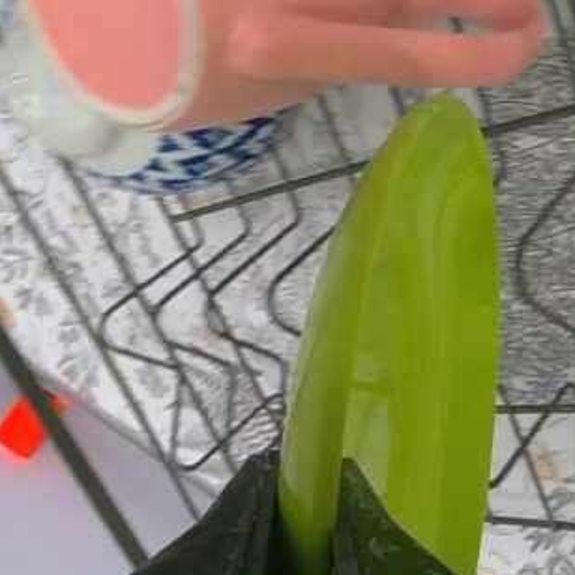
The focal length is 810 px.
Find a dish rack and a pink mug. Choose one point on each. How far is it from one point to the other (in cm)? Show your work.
Dish rack: at (568, 147), depth ≈ 27.1 cm
Pink mug: at (205, 12), depth ≈ 16.4 cm
Offset in the image plane ≈ 10.8 cm
Depth offset = 27.1 − 16.4 = 10.7 cm
Distance = √(offset in the image plane² + depth offset²) = √(10.8² + 10.7²) = 15.2 cm
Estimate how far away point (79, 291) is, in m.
0.477
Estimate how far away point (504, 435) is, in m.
0.358
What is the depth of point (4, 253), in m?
0.499
